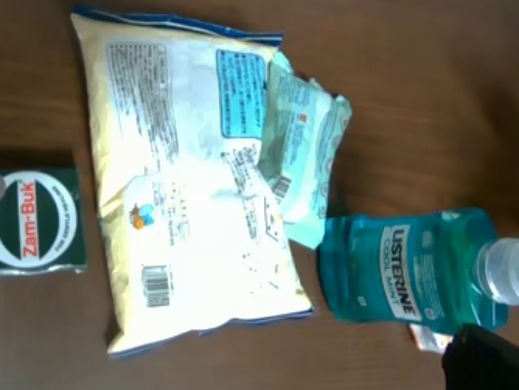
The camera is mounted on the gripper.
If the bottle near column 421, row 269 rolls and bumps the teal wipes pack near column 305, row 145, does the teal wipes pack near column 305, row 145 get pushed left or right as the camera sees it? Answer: Left.
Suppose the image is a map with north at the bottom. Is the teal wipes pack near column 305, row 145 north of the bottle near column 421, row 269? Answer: No.
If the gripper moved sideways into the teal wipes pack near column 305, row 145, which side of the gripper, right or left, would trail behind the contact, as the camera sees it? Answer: Left.
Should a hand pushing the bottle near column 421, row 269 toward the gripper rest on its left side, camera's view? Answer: No.
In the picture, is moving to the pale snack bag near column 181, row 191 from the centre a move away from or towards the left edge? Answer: Towards.
